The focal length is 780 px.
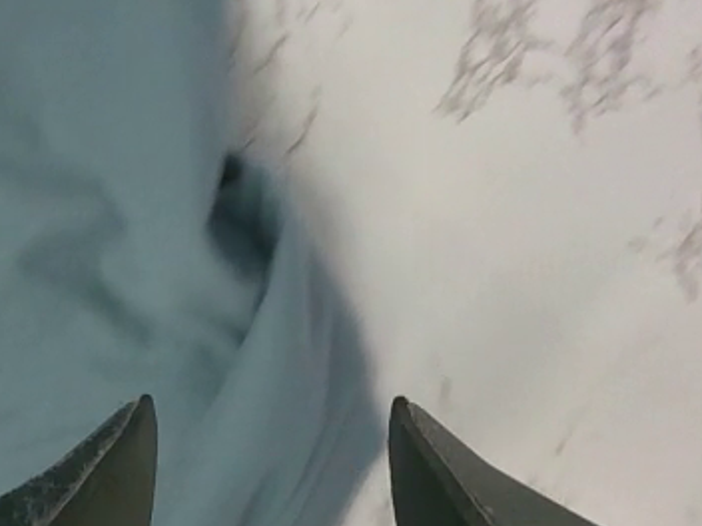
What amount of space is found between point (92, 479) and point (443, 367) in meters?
0.21

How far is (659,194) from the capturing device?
306mm

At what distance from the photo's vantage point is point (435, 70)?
30.0 cm

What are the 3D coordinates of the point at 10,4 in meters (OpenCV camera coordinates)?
(-0.128, -0.097, 0.288)

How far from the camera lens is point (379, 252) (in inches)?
11.71

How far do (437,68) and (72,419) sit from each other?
191mm

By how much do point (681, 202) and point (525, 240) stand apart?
60mm

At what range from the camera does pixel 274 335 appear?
0.964 ft

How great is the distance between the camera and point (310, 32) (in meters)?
0.30

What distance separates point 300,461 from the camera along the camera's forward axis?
0.963 ft

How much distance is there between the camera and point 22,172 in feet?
0.94

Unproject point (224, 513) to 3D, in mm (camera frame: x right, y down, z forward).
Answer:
(-49, 96, 290)

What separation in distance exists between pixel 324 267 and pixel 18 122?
0.13 m

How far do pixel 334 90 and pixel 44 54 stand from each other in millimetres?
109

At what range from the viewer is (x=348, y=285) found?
0.972 feet

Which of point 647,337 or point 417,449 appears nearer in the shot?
point 417,449

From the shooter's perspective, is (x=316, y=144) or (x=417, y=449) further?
(x=316, y=144)

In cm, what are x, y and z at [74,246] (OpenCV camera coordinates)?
(-10.5, -0.6, 28.8)

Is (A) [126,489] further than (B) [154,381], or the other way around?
(B) [154,381]

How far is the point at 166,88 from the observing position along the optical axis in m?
0.29

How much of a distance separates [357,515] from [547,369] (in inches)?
3.59
